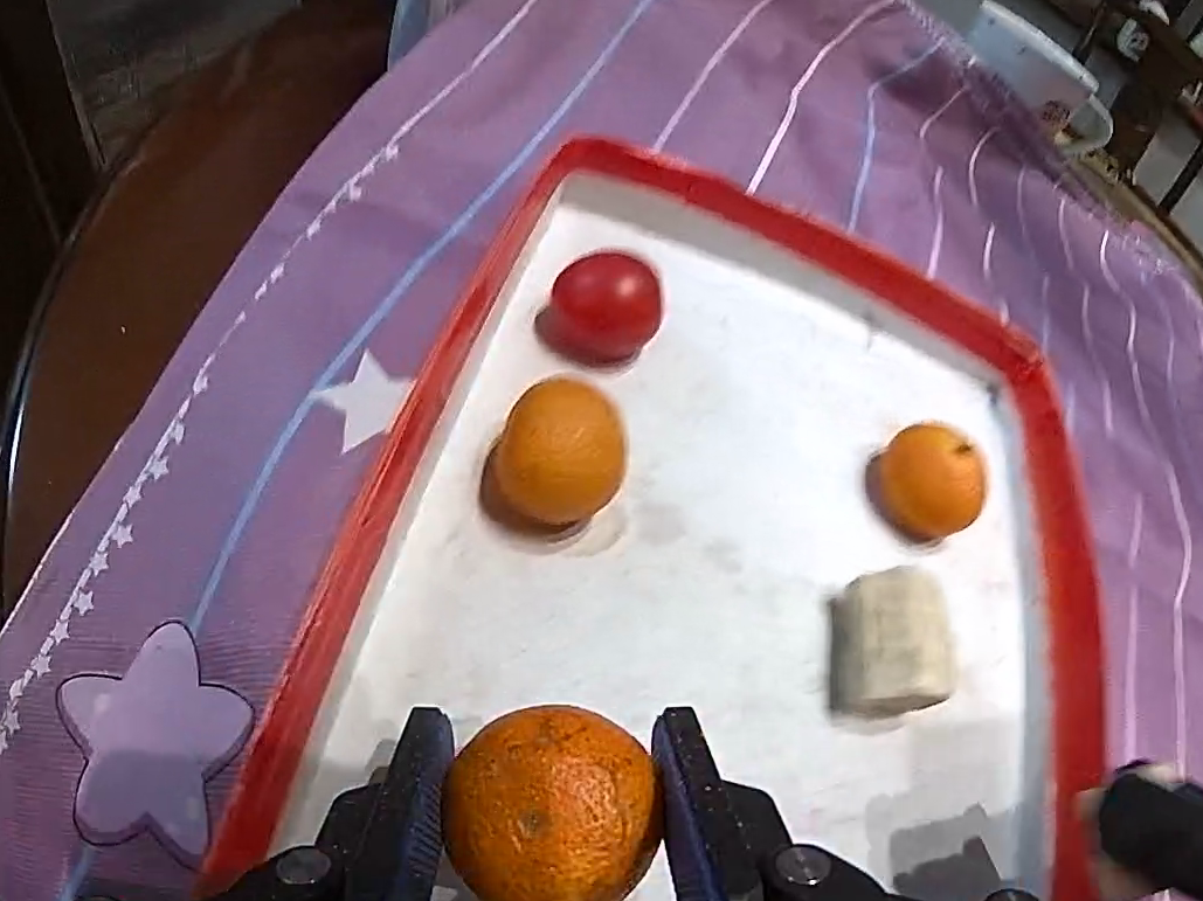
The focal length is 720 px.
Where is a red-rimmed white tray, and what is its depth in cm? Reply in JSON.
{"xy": [790, 234], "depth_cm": 23.1}
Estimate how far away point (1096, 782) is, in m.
0.152
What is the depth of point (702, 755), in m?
0.102
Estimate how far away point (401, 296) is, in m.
0.206
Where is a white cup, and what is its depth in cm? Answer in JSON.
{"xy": [1031, 69], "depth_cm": 31.3}
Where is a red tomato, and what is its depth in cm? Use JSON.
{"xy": [607, 300], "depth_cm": 19.0}
